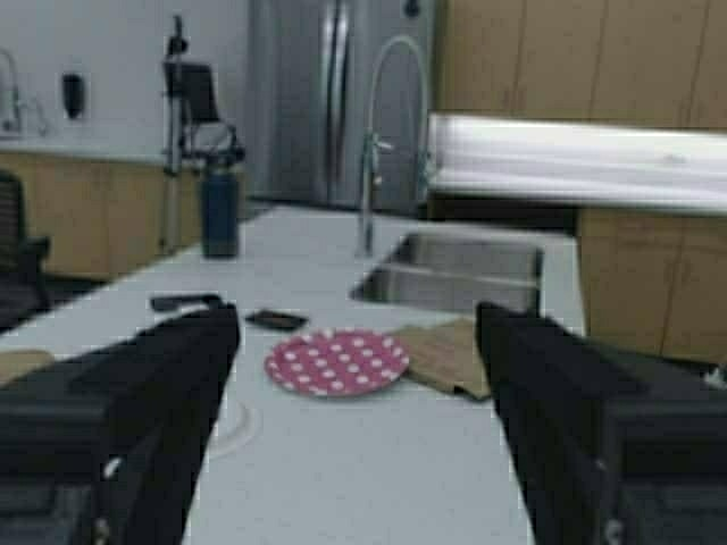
Operator: Judging from the image, how far is point 627,267 from the pink dotted plate at 335,363? Tell me briefly.
Robot: ~2.73 m
